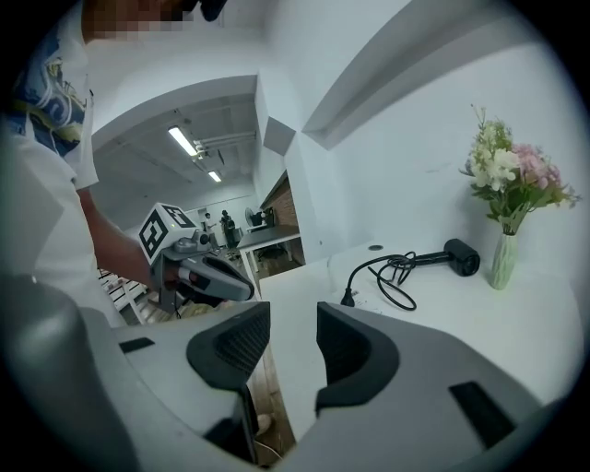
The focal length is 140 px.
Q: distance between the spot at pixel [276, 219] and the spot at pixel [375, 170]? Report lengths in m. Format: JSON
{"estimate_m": 3.04}
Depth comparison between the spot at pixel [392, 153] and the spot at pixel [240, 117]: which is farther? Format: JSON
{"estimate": "spot at pixel [240, 117]"}
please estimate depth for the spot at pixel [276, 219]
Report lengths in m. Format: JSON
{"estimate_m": 3.48}
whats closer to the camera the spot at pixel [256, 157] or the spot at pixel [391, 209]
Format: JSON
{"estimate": "spot at pixel [391, 209]"}
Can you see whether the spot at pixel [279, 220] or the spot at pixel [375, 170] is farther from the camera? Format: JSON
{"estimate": "spot at pixel [279, 220]"}
